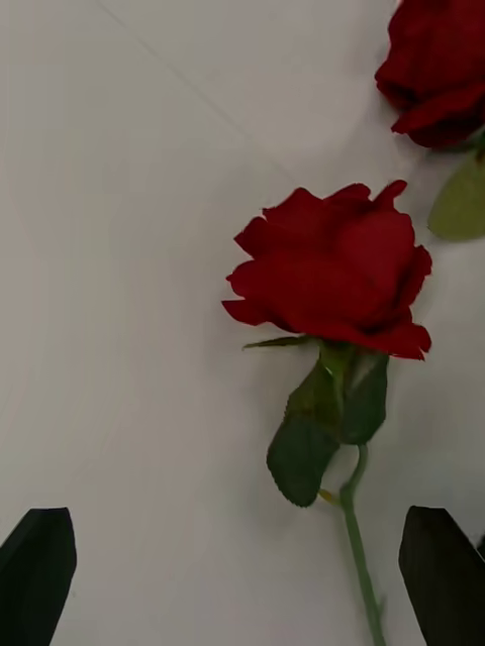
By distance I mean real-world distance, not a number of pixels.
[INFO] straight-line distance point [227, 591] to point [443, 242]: 0.22 m
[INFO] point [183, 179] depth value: 0.21 m
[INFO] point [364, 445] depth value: 0.20 m
